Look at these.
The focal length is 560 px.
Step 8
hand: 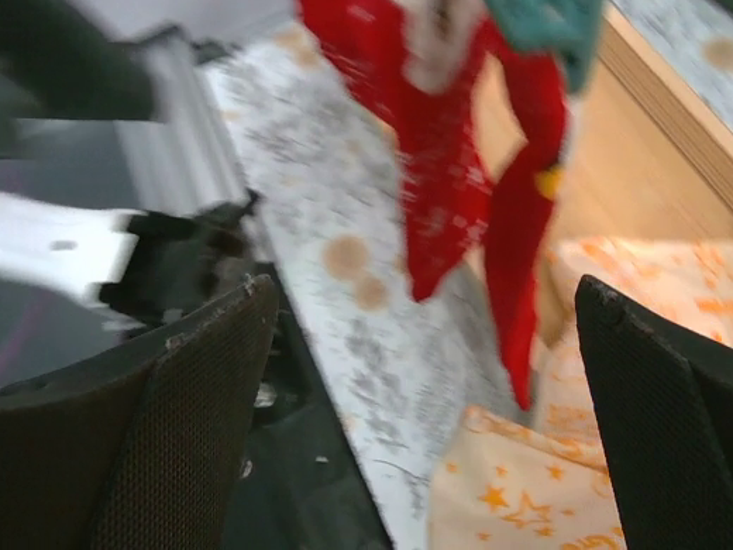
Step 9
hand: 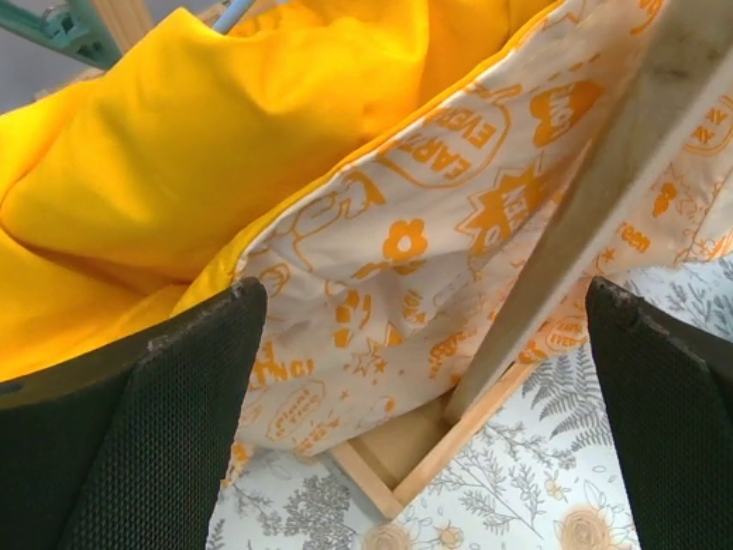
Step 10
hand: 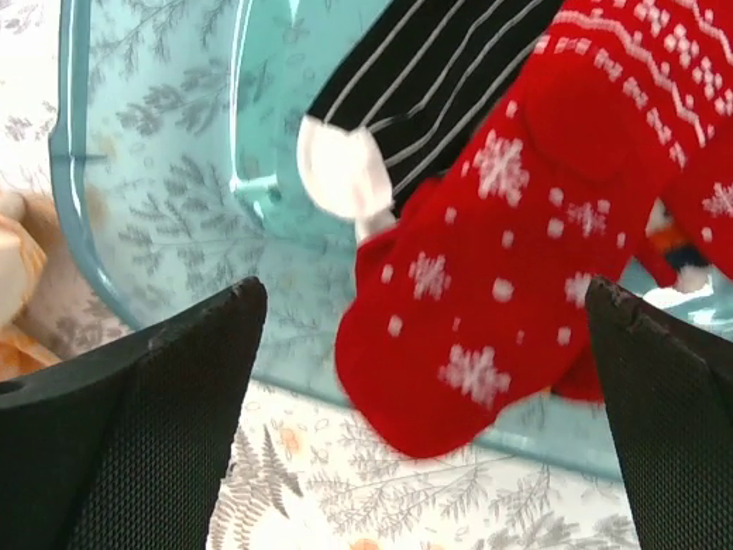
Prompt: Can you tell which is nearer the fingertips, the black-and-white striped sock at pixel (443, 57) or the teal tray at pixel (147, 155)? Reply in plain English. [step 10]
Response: Of the black-and-white striped sock at pixel (443, 57) and the teal tray at pixel (147, 155), the one the claw is nearest to is the black-and-white striped sock.

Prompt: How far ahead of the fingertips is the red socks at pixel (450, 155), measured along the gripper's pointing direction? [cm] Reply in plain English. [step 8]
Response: Along the gripper's pointing direction, the red socks at pixel (450, 155) lies ahead of the fingertips by 7.9 centimeters.

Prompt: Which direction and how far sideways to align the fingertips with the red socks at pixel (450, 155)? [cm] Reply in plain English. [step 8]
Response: Taken left-right from the claw, the red socks at pixel (450, 155) is located 0.9 centimeters right.

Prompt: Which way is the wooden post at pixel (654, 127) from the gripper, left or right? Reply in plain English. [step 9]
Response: Aligning the TCP with the wooden post at pixel (654, 127) requires a shift to the right.

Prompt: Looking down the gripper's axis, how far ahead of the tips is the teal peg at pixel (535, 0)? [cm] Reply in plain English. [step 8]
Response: For the fingertips to be even with the teal peg at pixel (535, 0), the arm must advance 2.3 centimeters.

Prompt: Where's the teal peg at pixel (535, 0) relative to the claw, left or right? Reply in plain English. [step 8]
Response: The lateral correction needed for the teal peg at pixel (535, 0) is to the right.

